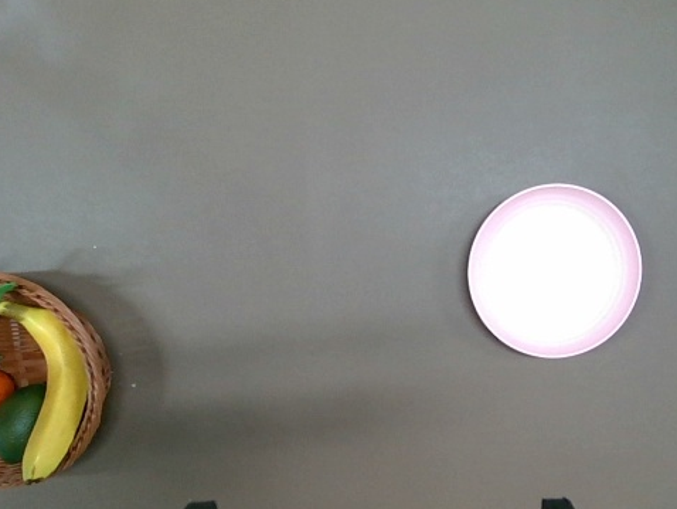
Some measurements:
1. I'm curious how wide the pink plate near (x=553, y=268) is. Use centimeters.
19.9 cm
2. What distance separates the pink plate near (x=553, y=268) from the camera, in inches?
25.0 in
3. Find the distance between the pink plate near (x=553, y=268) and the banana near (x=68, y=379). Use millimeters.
556 mm
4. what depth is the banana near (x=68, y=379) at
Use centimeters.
59.9 cm
